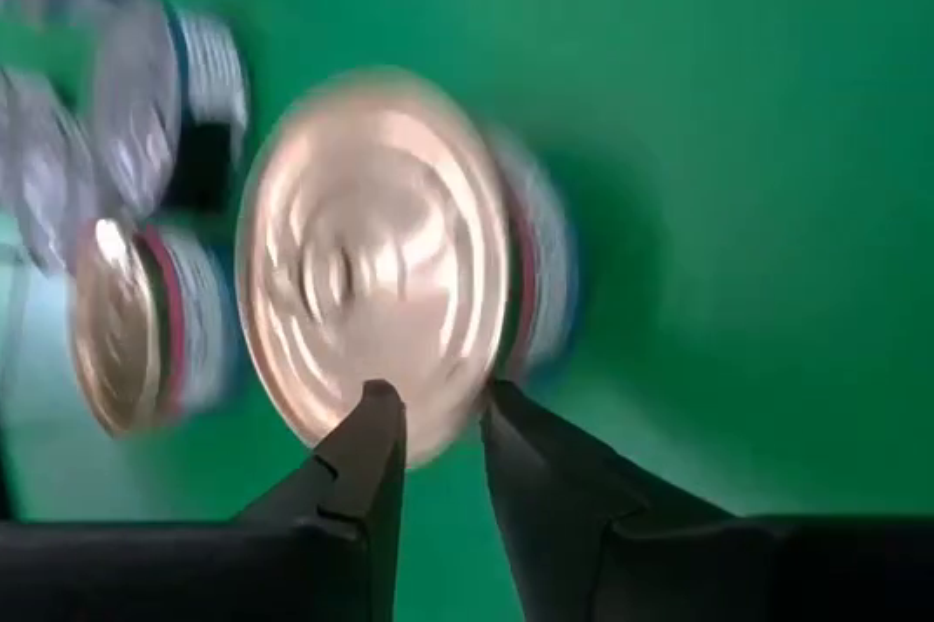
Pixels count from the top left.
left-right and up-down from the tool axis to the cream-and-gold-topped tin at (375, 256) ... left by 13 mm / up by 25 mm
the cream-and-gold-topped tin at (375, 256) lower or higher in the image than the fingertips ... higher
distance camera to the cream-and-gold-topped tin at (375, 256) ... 123 mm
